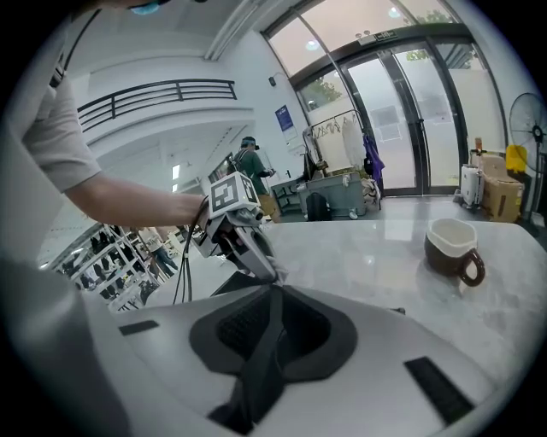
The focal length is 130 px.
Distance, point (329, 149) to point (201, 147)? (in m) 3.474 m
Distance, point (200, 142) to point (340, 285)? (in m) 4.152 m
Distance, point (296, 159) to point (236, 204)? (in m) 2.541 m
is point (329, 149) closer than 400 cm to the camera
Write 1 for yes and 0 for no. 1
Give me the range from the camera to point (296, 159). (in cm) 237.2 cm
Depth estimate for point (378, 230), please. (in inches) 11.5 in
